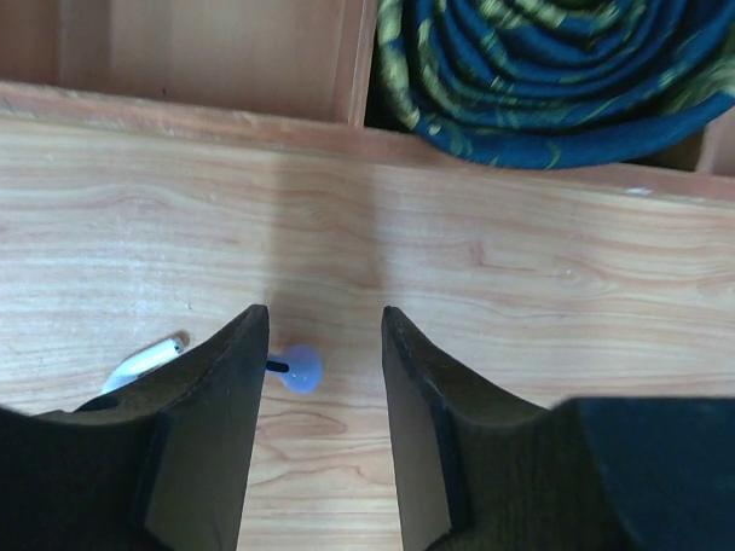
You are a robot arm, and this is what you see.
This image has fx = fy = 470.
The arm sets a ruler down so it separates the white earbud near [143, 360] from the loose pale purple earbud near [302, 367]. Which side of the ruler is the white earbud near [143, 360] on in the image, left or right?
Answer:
left
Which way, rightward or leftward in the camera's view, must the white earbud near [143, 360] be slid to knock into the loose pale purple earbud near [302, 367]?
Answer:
rightward
